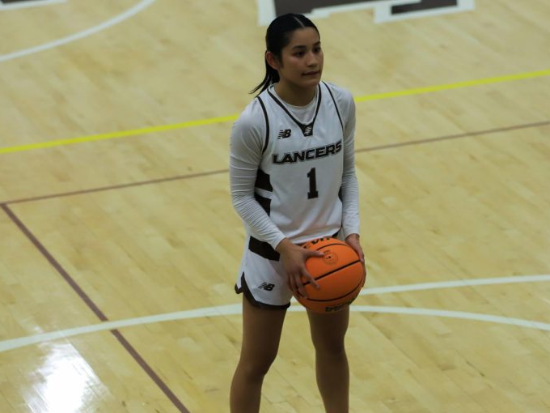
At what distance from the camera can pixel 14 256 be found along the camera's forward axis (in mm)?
15502

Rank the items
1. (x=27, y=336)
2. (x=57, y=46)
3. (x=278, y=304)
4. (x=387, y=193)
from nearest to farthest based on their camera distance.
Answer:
(x=278, y=304)
(x=27, y=336)
(x=387, y=193)
(x=57, y=46)

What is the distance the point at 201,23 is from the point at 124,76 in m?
1.89

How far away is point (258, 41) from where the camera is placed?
2108 centimetres

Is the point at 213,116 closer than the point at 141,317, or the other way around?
the point at 141,317

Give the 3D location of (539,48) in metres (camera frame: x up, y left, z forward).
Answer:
(1.09, -1.83, 20.78)

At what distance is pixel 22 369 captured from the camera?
13516mm

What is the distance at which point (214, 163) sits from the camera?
57.6 feet

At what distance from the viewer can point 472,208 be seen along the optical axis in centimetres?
1634

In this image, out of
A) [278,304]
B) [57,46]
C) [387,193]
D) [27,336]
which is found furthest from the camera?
[57,46]

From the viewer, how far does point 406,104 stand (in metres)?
19.0

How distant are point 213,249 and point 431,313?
173cm

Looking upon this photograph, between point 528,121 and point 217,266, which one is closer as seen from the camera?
point 217,266

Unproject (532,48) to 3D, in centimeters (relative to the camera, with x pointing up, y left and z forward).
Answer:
(109, -178, 2078)

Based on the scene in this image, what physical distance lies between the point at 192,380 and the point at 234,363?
0.32 m

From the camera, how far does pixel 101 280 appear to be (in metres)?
15.0

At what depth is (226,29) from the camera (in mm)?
21459

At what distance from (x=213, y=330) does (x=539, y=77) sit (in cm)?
617

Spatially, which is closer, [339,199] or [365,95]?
[339,199]

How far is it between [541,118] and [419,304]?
423 centimetres

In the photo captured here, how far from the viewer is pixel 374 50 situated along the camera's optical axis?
20.7 m

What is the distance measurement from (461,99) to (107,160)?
2665 millimetres

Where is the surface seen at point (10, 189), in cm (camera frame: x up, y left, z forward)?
(10, 149, 1700)
